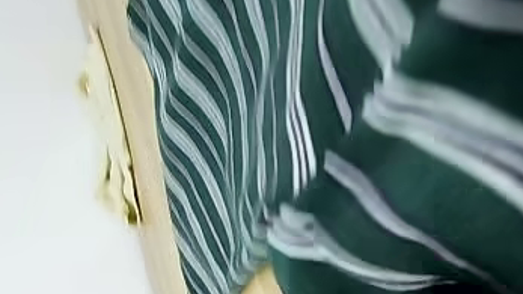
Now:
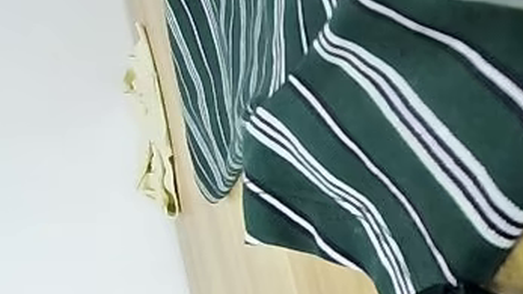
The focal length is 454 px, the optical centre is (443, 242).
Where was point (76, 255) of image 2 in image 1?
[42, 278]
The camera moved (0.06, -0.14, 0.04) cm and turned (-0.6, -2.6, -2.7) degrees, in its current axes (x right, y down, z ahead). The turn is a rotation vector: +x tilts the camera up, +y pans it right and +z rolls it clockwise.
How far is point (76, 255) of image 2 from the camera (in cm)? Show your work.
Same point in image 1: (42, 278)
Lens distortion: small
Corrected for the turn = (42, 278) rotated by (0.6, 2.6, 2.7) degrees = (76, 254)
Shift in y = 254 - 255 = -1 px, too small to triangulate
Depth by eye ≈ 59.2 cm
